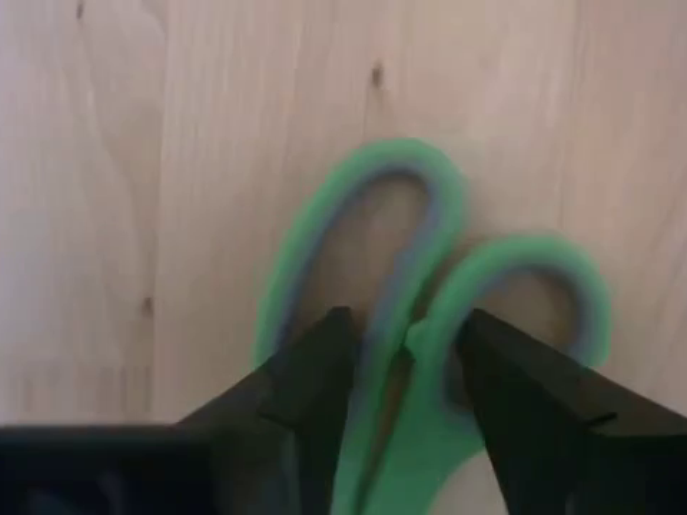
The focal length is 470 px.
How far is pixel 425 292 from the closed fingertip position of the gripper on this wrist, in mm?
23

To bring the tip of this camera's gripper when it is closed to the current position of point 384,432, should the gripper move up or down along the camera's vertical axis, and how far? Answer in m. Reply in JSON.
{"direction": "down", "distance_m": 0.018}

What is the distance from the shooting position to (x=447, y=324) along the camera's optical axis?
8.9cm

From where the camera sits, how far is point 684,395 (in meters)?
0.088

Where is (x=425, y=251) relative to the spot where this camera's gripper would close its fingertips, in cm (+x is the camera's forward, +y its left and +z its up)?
(-2.2, 0.1, 1.9)

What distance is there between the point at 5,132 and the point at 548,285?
0.108 m

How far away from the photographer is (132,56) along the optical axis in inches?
3.44

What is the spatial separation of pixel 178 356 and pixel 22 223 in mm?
40

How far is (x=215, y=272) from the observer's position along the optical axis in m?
0.087

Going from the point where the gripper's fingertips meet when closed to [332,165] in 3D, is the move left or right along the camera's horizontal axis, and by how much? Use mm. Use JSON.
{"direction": "left", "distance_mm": 19}

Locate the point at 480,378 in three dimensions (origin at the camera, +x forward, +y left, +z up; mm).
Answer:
(91, -27, -24)

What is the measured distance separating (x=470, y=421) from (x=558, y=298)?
0.099 ft

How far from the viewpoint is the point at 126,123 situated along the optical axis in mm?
89

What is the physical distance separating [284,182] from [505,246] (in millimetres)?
42

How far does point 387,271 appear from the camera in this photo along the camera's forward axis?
9.0cm

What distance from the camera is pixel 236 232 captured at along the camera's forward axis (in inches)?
3.39

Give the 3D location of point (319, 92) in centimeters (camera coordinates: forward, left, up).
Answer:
(8.3, 0.4, 3.0)

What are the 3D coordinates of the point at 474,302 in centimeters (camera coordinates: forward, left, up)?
(8.9, -2.6, -0.9)

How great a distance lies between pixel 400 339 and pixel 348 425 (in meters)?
0.021

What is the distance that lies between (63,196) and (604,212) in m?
0.102

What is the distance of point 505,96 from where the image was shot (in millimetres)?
82

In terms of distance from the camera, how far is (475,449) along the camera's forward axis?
9.3 cm
